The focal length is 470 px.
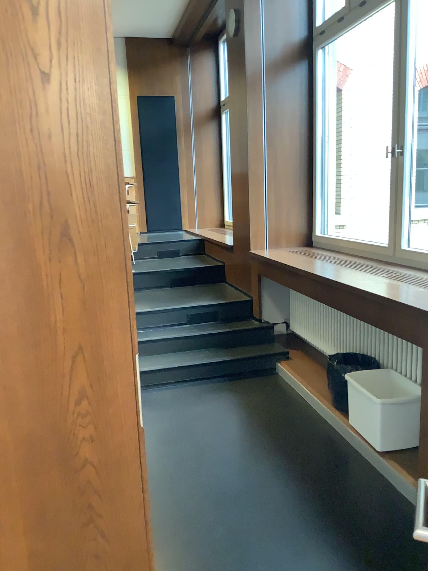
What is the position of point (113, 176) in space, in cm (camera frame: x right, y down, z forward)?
(-24, -25, 116)

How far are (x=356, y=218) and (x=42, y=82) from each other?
4.11 metres

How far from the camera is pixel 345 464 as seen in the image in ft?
8.63

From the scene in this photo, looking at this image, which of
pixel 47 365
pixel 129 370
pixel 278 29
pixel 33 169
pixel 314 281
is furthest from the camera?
pixel 278 29

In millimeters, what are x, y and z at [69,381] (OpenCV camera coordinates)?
(-378, 268, 1244)

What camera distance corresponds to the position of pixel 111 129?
1.14 m

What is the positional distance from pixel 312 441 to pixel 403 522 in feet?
2.53

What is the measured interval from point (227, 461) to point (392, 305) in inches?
49.6

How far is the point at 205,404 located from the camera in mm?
3449

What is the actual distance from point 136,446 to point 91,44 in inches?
41.3

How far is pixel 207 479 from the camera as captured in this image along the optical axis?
8.27 feet

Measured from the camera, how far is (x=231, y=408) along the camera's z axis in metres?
3.37

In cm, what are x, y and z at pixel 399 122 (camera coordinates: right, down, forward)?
(122, -103, 312)

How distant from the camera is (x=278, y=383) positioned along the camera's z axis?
378 cm

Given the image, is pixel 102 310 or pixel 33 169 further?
pixel 102 310

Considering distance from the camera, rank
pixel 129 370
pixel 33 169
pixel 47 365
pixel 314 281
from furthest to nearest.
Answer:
pixel 314 281, pixel 129 370, pixel 47 365, pixel 33 169

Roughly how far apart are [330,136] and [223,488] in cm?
329

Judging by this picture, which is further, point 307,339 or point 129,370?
point 307,339

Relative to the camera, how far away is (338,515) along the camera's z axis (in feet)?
7.27

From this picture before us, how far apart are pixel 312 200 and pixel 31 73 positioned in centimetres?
367

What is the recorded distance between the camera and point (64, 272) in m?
1.19

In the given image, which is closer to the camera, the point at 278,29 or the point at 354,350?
the point at 354,350

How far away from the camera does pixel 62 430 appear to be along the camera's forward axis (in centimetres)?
126
